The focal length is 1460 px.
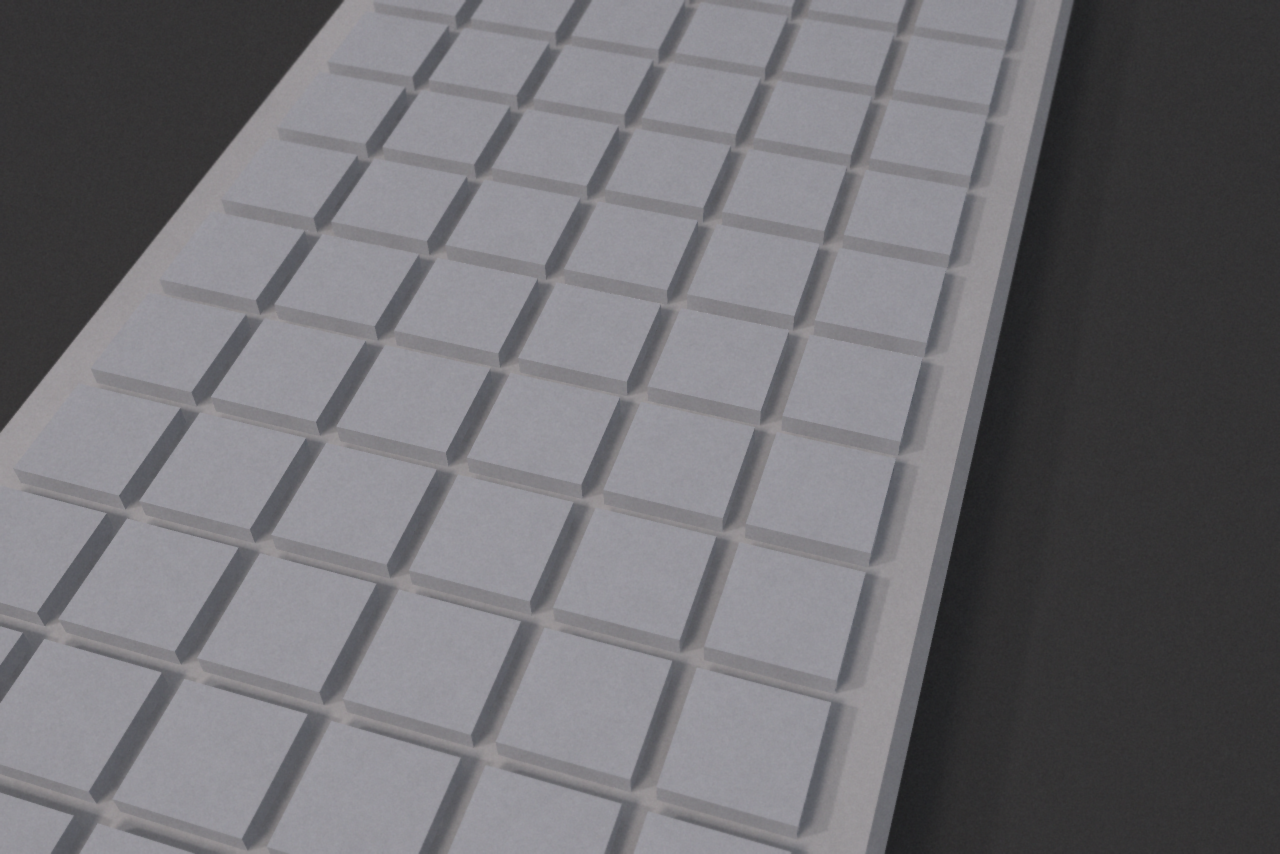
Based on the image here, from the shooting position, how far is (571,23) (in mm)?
263

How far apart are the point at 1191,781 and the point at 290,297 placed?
13.8 centimetres

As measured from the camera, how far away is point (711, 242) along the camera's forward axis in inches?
8.63

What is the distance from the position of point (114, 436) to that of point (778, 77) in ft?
0.411

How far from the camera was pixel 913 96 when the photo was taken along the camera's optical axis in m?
0.243

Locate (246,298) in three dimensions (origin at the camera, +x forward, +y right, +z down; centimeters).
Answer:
(21.4, -5.8, -1.9)

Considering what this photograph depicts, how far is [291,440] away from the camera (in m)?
0.195

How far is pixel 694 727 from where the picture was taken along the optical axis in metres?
0.165

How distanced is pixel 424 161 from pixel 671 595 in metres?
0.094

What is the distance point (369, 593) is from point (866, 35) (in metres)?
0.137

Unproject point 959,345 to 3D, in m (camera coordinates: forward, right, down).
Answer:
(0.208, 0.046, -0.012)

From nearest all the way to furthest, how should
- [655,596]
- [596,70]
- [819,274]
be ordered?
[655,596], [819,274], [596,70]

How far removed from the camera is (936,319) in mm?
212

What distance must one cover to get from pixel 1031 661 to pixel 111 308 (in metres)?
0.141

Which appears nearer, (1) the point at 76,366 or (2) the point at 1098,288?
(1) the point at 76,366

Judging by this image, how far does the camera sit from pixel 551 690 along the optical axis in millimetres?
169

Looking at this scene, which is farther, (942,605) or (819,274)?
(819,274)

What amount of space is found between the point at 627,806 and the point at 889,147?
11.9 cm

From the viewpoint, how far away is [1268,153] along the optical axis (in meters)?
0.257

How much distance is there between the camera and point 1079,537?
0.203m

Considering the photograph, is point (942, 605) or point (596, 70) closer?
point (942, 605)

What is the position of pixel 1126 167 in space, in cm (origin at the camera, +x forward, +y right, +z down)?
(25.5, 8.5, -4.5)

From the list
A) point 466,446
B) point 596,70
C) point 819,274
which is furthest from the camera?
point 596,70
